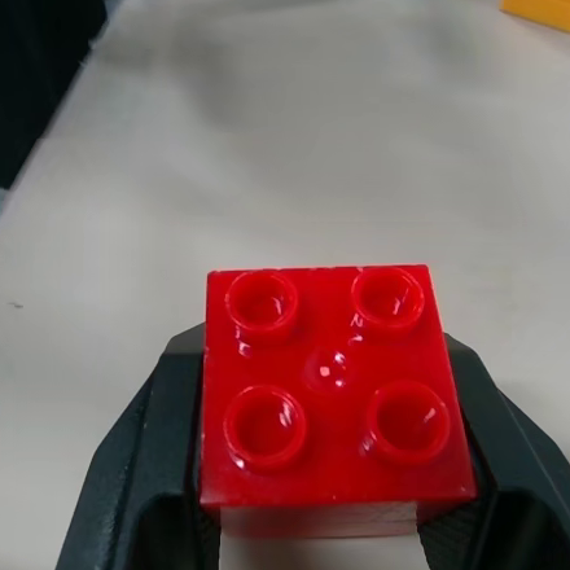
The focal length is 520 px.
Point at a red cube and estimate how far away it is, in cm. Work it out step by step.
Location: (333, 432)
Endpoints: (203, 404), (457, 399)
Size in the image = √((457 − 203)² + (404 − 399)²) = 254 px
True size ≈ 3.2 cm
Distance = focal length × true size / size in the image = 520 × 3.2 / 254 = 6.6 cm
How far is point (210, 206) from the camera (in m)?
0.145
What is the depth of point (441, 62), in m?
0.180
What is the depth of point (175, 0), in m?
0.229
